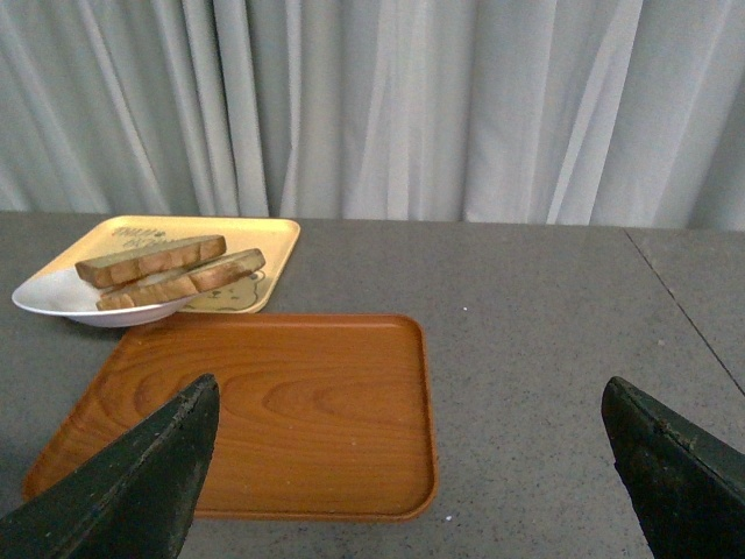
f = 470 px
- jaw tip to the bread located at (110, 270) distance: 42 centimeters.
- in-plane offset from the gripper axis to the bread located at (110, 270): Left: 26 centimeters / down: 14 centimeters.
